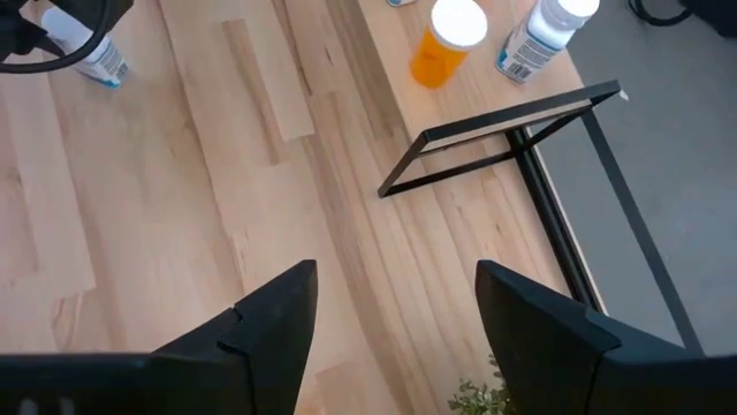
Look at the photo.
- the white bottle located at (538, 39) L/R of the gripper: Right
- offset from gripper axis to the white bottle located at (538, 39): Right: 0.132 meters, up: 0.079 meters
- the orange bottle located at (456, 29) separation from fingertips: 0.237 meters
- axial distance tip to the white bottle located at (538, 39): 0.242 meters
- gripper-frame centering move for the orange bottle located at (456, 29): Right: 0.057 meters, up: 0.084 meters
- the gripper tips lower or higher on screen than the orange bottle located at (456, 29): Lower
